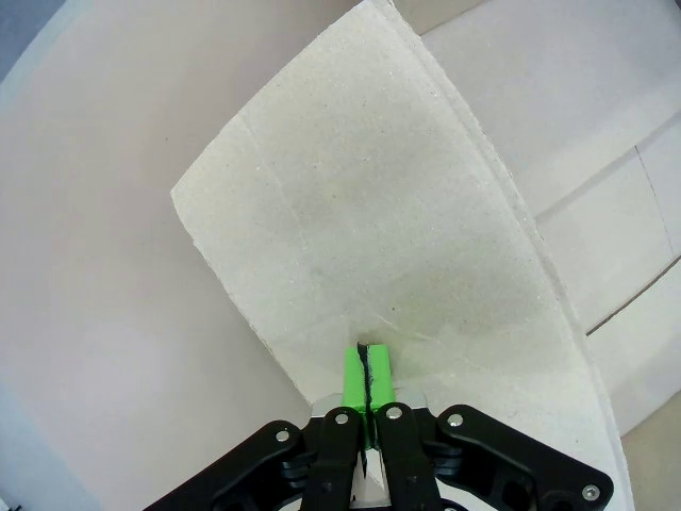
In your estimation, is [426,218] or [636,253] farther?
[636,253]

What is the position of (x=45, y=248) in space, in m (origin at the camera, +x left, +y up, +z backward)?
(0.236, 0.009, -0.248)

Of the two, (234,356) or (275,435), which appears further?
(234,356)

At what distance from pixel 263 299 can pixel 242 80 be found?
13.3 centimetres

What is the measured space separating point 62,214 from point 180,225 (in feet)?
0.361

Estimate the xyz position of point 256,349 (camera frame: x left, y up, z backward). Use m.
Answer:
(0.053, -0.060, -0.247)

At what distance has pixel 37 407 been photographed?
0.293 metres

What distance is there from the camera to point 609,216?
204 mm

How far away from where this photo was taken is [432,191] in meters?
0.121

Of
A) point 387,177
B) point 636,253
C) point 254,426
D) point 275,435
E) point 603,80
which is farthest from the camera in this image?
point 254,426

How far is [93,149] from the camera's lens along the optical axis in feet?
0.743

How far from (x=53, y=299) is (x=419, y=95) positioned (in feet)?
1.022

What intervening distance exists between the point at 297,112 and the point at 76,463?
1.382 feet

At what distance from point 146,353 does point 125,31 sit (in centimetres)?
23.5

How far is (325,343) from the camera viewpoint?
16.3 centimetres

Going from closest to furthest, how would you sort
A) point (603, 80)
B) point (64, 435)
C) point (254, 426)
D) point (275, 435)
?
point (275, 435)
point (603, 80)
point (254, 426)
point (64, 435)

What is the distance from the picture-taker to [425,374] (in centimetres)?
14.8

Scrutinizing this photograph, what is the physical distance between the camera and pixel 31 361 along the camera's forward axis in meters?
0.279

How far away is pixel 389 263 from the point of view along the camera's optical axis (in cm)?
13.7

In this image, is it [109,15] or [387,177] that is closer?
[387,177]

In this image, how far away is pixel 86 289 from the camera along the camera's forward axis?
251 mm

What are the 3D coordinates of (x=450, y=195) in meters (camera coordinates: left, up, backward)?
(-0.036, 0.020, -0.119)

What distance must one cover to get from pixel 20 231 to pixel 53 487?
33.6 cm
